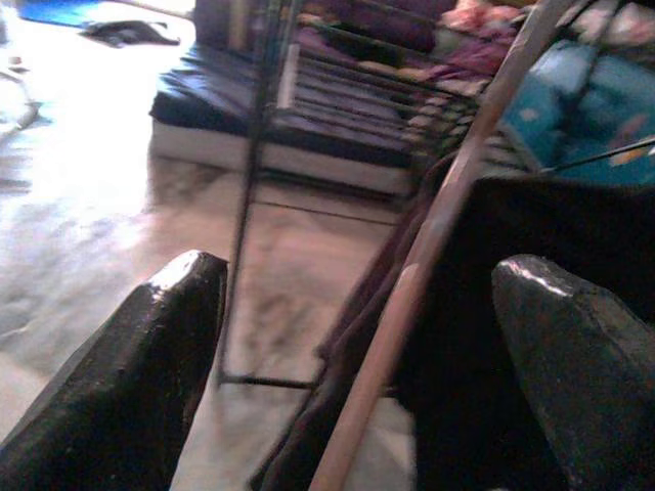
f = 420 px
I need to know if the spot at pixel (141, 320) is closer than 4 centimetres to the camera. No
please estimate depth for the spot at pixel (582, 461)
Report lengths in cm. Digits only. 7.0
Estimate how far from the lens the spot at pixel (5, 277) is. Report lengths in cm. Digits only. 87.9
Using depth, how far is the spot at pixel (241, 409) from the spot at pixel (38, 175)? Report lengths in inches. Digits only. 33.8
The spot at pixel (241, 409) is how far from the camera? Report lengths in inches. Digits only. 31.9
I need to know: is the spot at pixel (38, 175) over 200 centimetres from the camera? No
